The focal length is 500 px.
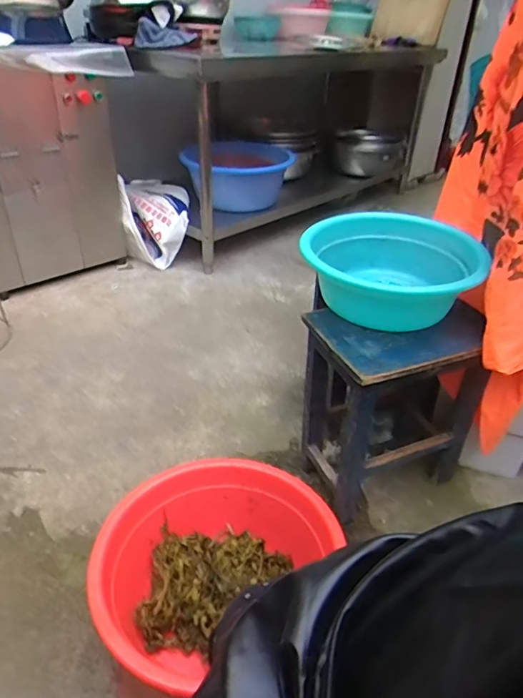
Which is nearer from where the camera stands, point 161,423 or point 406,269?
point 406,269

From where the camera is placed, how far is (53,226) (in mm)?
1754

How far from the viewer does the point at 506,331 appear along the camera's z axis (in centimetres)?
85.0

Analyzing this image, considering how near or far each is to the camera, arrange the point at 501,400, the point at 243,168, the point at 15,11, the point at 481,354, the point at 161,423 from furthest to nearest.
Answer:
the point at 243,168, the point at 15,11, the point at 161,423, the point at 501,400, the point at 481,354

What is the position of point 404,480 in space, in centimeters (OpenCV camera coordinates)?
(33.4, 30.8, 116.3)

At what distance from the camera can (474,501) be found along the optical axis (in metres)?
1.115

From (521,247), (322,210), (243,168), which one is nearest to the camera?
(521,247)

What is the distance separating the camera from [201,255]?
1983 mm

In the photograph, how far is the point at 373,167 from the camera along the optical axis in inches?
104.69

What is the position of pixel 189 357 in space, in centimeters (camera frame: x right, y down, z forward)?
(-21.7, 2.7, 150.5)

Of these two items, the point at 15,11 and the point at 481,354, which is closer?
the point at 481,354

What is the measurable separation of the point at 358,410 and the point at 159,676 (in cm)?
49.8

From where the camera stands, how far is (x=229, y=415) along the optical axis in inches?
51.71

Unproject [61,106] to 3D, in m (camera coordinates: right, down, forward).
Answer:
(-0.654, -0.791, 1.622)

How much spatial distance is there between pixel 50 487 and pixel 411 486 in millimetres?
809

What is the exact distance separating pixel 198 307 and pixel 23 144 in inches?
29.96

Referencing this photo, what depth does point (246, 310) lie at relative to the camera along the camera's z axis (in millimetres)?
1806

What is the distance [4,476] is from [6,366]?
0.423m

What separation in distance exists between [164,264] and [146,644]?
1.448m

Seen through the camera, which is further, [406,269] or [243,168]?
[243,168]

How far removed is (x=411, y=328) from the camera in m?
0.901

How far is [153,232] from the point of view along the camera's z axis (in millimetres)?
2020

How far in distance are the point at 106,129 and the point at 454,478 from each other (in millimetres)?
1609
